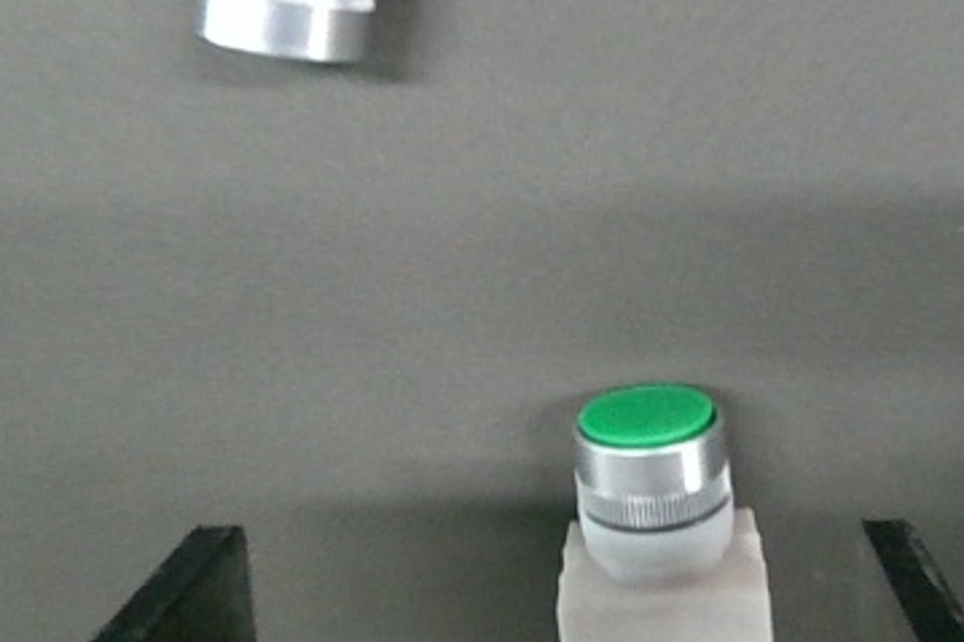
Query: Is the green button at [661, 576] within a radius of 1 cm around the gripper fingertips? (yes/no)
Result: no
